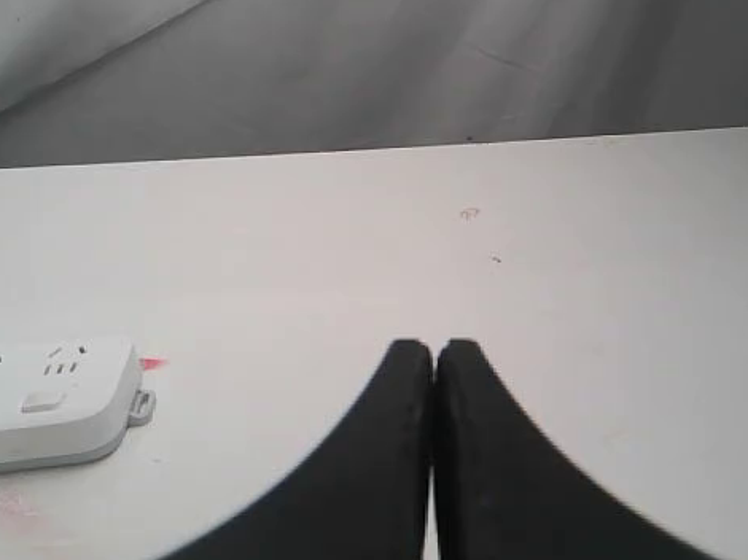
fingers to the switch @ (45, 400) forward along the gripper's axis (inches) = 8.7
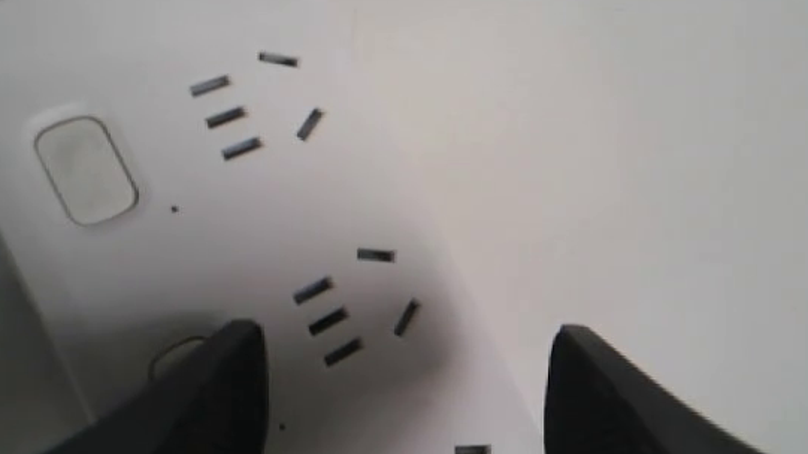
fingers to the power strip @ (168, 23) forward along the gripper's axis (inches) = 1.3
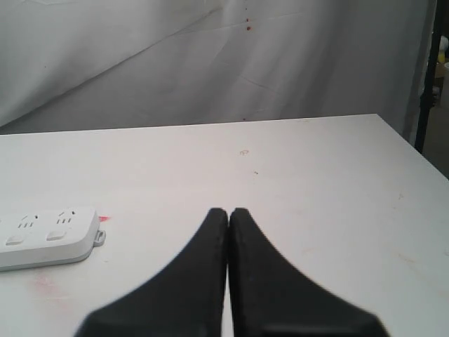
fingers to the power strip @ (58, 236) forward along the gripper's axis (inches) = 8.6
